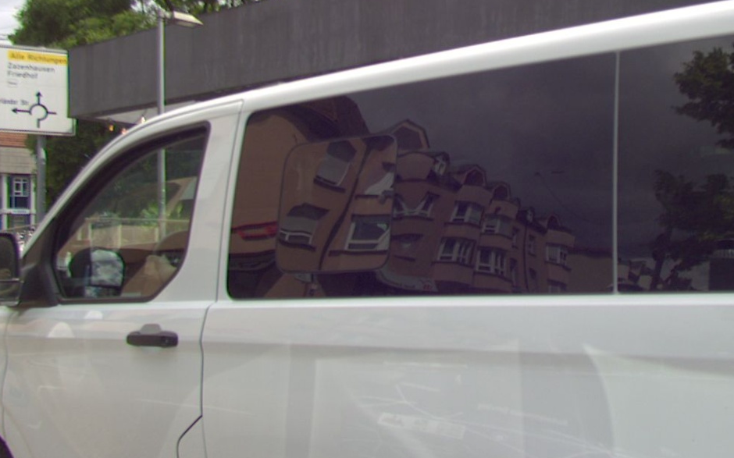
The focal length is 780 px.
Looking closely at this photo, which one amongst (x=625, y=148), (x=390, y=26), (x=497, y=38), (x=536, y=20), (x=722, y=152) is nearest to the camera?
(x=722, y=152)

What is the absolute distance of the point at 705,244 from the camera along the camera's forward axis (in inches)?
56.2

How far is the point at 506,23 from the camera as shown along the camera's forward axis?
6.15 feet

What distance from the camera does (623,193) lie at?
157 centimetres

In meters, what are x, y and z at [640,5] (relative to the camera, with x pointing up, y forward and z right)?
(0.45, 1.57, 0.57)

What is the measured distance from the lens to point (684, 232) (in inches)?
56.8

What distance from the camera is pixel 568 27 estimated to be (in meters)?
1.73

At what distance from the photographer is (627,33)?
160cm

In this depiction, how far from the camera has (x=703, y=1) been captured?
1.54 meters

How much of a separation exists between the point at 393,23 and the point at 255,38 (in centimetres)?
53

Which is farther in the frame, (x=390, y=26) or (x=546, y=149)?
(x=390, y=26)

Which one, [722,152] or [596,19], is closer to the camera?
[722,152]

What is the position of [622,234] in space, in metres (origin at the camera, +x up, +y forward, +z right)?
(-0.01, 1.53, 0.52)

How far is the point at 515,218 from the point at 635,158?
31 cm

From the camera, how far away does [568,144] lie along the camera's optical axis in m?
1.69

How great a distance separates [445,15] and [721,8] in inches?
26.6

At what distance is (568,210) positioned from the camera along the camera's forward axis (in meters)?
1.63

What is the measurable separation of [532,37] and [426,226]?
509 millimetres

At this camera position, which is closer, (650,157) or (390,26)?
(650,157)

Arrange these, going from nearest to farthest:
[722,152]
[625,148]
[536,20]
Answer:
[722,152], [536,20], [625,148]

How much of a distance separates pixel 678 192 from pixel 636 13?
45 centimetres

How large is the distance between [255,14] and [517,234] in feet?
3.60

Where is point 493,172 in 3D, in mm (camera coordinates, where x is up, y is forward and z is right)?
(127, 1773, 296)
